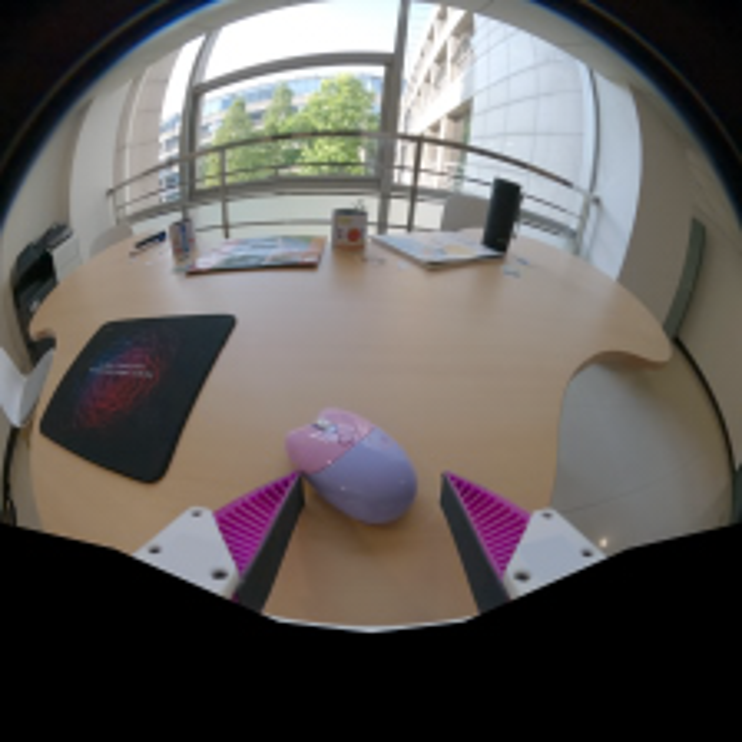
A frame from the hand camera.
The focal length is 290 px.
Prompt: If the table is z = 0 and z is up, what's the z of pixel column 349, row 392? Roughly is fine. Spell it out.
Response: zero centimetres

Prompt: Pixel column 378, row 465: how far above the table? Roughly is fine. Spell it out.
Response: four centimetres

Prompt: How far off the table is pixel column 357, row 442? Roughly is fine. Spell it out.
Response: four centimetres

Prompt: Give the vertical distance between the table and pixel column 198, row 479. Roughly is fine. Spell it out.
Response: zero centimetres

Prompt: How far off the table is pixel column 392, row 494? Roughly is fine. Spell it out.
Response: three centimetres

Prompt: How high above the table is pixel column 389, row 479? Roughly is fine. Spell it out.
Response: three centimetres

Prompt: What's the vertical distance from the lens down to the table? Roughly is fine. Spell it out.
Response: twenty centimetres

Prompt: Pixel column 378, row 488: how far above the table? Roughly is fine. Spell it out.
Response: three centimetres

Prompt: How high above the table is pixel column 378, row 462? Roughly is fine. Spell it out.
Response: four centimetres

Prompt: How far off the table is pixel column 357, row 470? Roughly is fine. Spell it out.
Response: four centimetres

